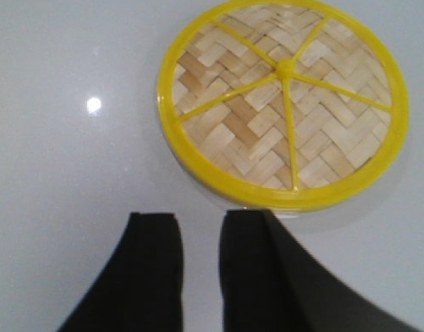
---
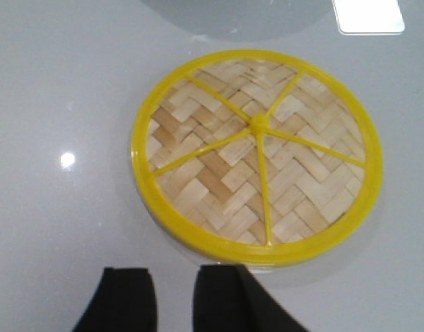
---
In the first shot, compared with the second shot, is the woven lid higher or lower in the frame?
higher
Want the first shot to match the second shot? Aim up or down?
up
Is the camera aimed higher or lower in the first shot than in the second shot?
lower
